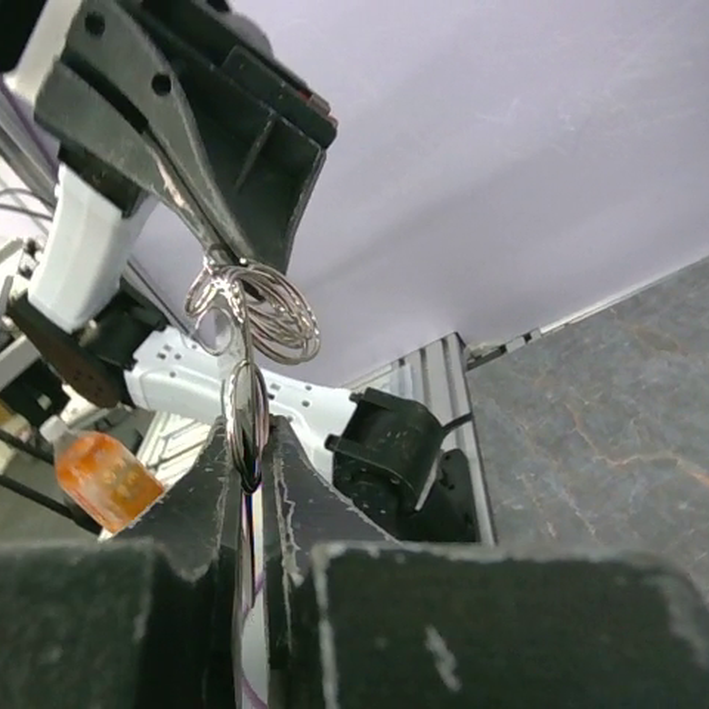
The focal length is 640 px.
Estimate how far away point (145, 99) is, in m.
0.217
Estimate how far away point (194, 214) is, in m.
0.203
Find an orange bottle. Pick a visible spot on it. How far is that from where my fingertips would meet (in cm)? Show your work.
Where the fingertips would meet: at (254, 428), depth ≈ 15.0 cm
Orange bottle: at (114, 488), depth ≈ 81.7 cm
Ahead = object depth - fingertip depth = 81.7 - 15.0 = 66.7 cm
Right of the fingertips ≈ -18.6 cm
Down from the fingertips ≈ 15.2 cm
Distance = √(ahead² + right² + down²) = √(66.7² + (-18.6)² + 15.2²) = 70.9 cm
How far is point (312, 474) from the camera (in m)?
0.105
